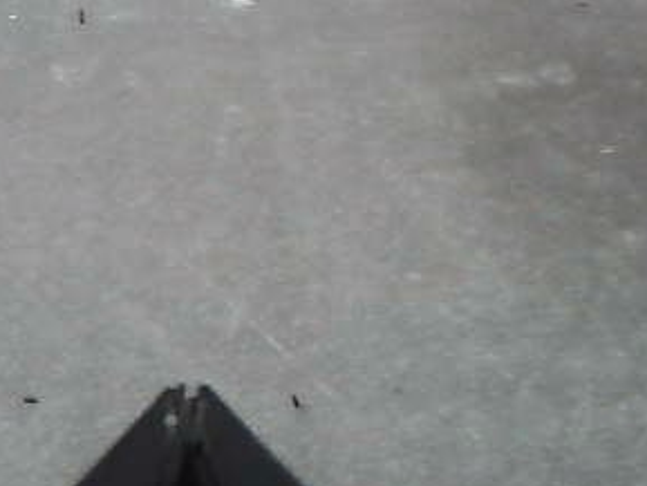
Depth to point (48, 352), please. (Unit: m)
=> about 0.280 m
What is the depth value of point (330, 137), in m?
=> about 0.381 m
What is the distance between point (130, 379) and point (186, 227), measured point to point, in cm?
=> about 7.1 cm
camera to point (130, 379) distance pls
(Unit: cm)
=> about 27.5 cm
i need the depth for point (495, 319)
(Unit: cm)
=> about 30.6 cm
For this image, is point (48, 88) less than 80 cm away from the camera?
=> yes
